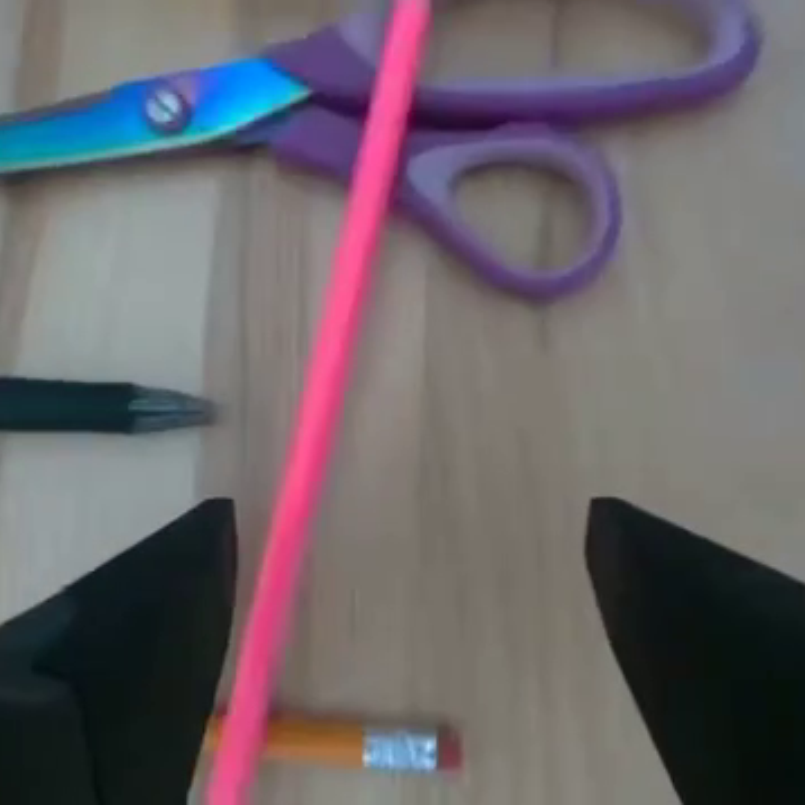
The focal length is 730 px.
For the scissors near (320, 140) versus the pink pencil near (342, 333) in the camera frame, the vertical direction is up.
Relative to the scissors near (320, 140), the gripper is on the right.
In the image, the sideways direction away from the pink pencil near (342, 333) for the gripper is right.
